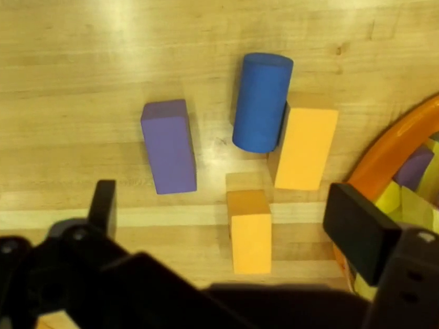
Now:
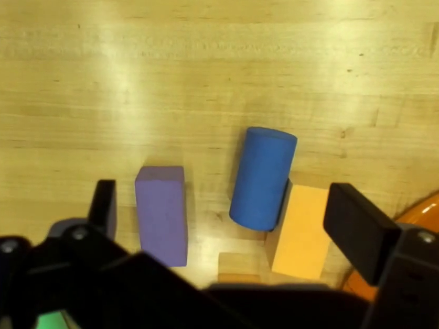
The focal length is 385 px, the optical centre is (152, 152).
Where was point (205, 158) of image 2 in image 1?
[205, 89]
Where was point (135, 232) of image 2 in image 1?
[146, 164]
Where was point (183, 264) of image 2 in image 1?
[194, 189]
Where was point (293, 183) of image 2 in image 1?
[291, 106]
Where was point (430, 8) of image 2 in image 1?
out of view
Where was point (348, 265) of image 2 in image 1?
[345, 171]
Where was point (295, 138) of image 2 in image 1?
[291, 61]
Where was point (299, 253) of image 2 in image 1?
[299, 169]
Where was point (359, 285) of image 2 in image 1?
hidden
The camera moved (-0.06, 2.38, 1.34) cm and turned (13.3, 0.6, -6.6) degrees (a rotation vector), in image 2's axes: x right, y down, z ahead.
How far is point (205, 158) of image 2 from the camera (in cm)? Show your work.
Same point in image 1: (205, 89)
Lens distortion: small
With the camera's turn undone = (205, 89) rotated by (-13.3, -0.6, 6.6) degrees = (202, 185)
Shift in y = 185 - 158 = 27 px
Pixels from centre = 185 - 152 = 33 px
Depth = (focal length * move down - pixels from centre * move ahead) / shift = (385 * 2.38 - 33 * 1.34) / 27 = (916.3 - 44.22) / 27 = 872.08 / 27 = 32.3 cm
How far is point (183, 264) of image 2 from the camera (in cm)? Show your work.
Same point in image 1: (194, 189)
Lens distortion: small
With the camera's turn undone = (194, 189) rotated by (-13.3, -0.6, 6.6) degrees = (182, 287)
Shift in y = 287 - 264 = 23 px
Pixels from centre = 287 - 152 = 135 px
Depth = (focal length * move down - pixels from centre * move ahead) / shift = (385 * 2.38 - 135 * 1.34) / 23 = (916.3 - 180.9) / 23 = 735.4 / 23 = 32.0 cm
